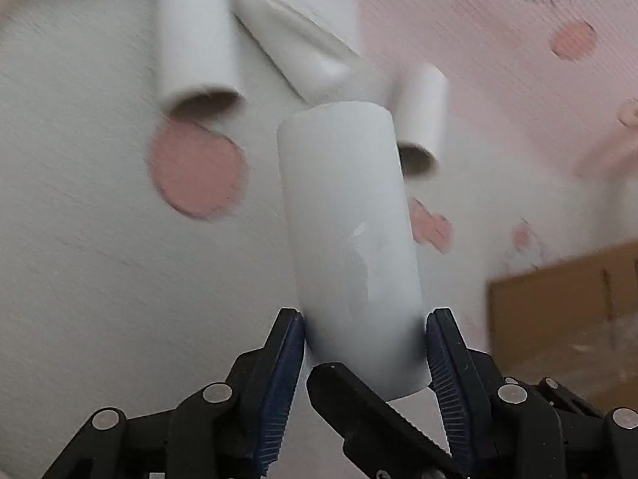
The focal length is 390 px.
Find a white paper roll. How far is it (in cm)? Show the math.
Pixel: (345, 200)
Endpoints: (294, 262), (413, 243)
Apparent size = √((413 − 294)² + (262 − 243)²) = 121 px
Physical size ≈ 3.9 cm
Depth = focal length × physical size / apparent size = 390 × 3.9 / 121 = 12.6 cm
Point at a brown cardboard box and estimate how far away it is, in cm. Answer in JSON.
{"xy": [560, 320], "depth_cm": 30.3}
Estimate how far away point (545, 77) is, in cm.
46.7
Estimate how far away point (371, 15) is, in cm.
33.6
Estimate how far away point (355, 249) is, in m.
0.118
